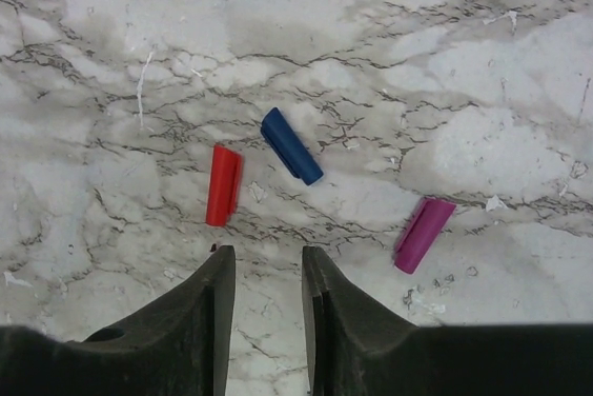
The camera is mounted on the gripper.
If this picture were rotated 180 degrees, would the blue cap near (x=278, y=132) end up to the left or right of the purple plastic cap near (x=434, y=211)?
Right.
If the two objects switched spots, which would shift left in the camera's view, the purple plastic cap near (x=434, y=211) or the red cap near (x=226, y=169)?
The purple plastic cap.
